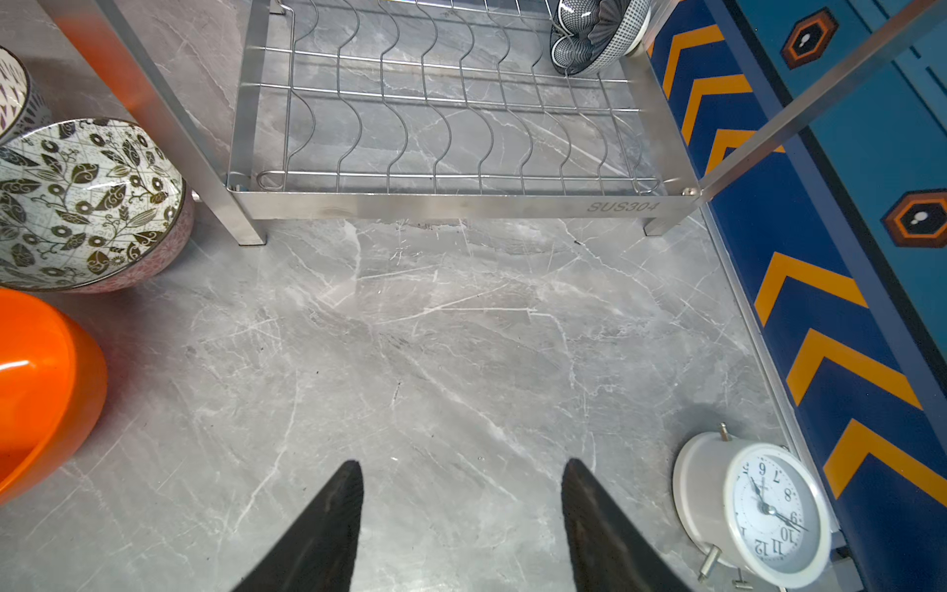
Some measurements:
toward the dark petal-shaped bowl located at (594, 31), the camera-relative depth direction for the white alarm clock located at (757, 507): farther
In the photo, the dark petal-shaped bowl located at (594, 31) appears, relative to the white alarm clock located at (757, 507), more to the left.
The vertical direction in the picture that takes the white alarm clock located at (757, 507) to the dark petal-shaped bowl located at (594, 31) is up.
